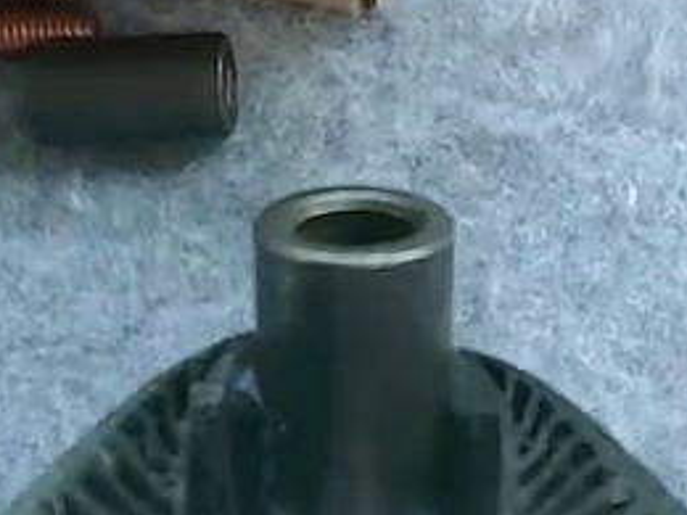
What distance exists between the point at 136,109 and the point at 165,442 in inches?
4.04

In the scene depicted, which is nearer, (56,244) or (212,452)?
(212,452)

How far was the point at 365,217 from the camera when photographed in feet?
0.389

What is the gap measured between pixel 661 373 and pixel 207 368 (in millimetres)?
100

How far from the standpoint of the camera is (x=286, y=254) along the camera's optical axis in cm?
10.9

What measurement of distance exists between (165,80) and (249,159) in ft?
0.077

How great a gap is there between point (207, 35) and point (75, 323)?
0.177 ft

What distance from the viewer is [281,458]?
4.62 inches

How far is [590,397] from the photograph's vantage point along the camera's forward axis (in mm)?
198

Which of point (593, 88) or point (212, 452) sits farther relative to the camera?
point (593, 88)

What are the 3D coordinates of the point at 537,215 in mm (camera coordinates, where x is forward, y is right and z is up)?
(208, 34, 7)

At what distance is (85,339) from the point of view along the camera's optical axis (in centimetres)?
21.2

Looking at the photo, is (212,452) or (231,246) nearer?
(212,452)

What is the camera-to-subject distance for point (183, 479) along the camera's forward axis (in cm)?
10.7

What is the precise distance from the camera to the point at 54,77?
8.10 inches

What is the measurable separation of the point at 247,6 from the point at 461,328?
74mm

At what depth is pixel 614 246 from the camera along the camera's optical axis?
20.5 cm

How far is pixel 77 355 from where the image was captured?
0.211 metres

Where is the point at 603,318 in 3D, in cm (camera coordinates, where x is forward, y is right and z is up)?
(20.1, 4.4, -1.1)

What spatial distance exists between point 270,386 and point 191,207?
105 millimetres

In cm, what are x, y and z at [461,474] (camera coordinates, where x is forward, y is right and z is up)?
(11.7, 1.1, -2.1)
